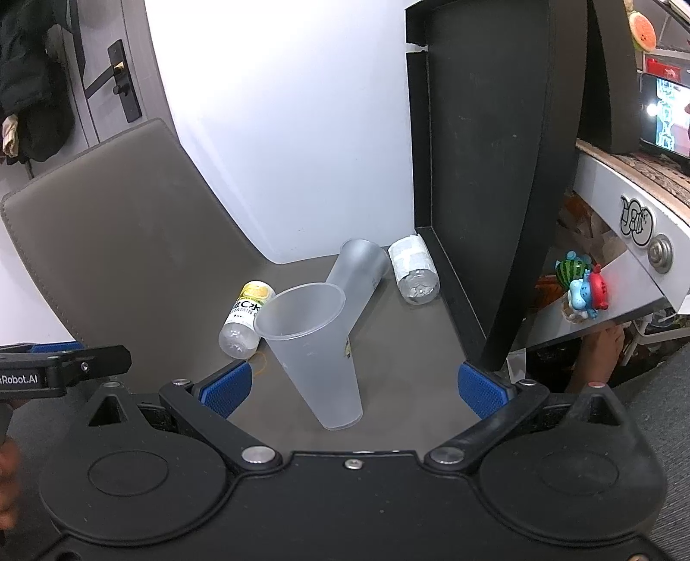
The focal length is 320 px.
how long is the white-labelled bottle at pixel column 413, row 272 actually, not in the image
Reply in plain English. Probably 11.0 cm.
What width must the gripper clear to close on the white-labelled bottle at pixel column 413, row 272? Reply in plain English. Looks like 5.9 cm.
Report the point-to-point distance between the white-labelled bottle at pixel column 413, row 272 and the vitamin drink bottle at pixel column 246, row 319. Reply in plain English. About 25.7 cm, straight-line.
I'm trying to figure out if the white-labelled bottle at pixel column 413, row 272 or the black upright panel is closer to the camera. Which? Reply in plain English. The black upright panel is the nearer one.
